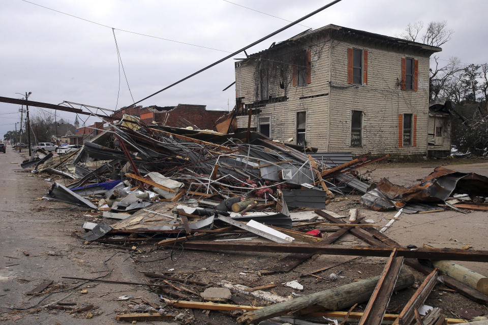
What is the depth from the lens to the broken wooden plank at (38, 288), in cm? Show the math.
Edges: (29, 295), (51, 279)
Physical size parallel to the image plane ≈ 28.6 cm
Apparent size = sqrt((51 - 29)^2 + (295 - 279)^2) = 27 px
Focal length ≈ 320 px
Distance from the camera = focal length * physical size / apparent size = 320 * 28.6 / 27 = 339.0 cm
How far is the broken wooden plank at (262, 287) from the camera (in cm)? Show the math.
Edges: (244, 290), (277, 284)
Physical size parallel to the image plane ≈ 36.8 cm
Apparent size = sqrt((277 - 244)^2 + (290 - 284)^2) = 34 px
Distance from the camera = focal length * physical size / apparent size = 320 * 36.8 / 34 = 346.4 cm
